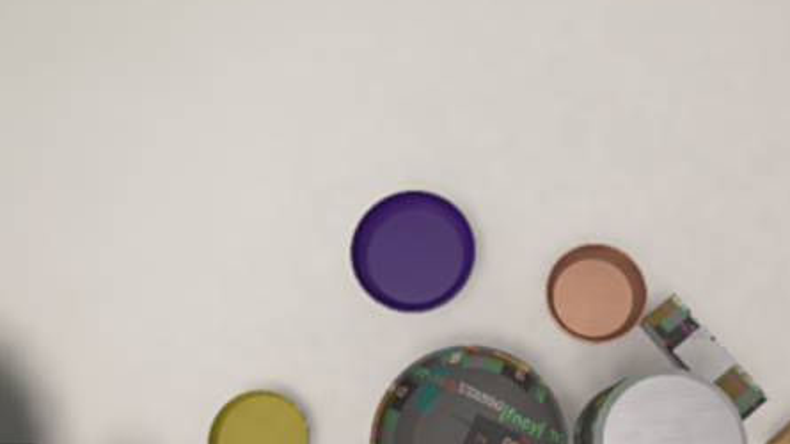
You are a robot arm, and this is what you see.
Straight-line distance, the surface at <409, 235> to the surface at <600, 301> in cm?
13.2
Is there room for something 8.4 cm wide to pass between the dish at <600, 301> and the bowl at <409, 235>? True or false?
False
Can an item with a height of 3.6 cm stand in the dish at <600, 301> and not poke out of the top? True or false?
False
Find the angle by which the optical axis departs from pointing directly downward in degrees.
18
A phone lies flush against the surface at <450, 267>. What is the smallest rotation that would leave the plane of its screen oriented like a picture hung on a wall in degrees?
89
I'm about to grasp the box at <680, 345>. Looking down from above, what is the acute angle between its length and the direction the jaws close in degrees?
50
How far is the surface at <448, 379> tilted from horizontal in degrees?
38
